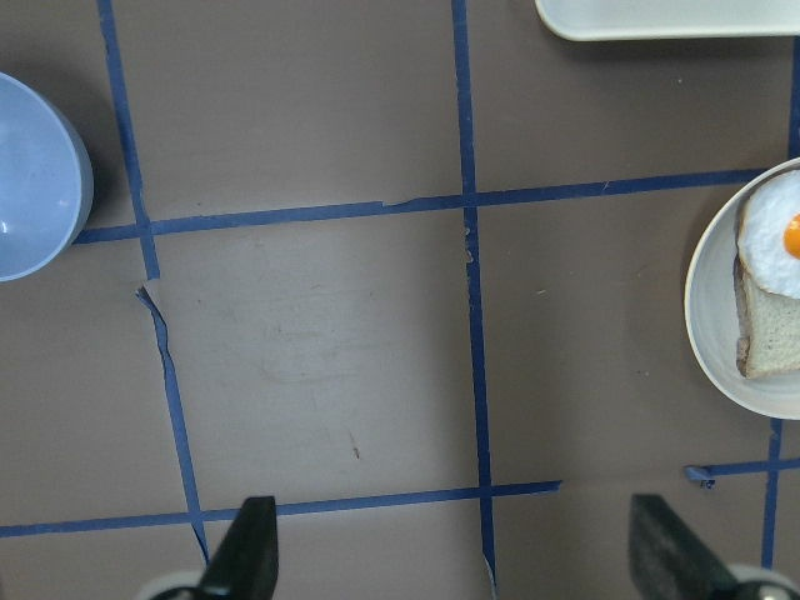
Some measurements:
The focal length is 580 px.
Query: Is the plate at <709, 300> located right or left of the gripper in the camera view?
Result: Right
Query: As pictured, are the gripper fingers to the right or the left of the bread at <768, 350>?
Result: Left
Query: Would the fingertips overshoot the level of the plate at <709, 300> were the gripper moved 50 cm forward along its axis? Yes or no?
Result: Yes
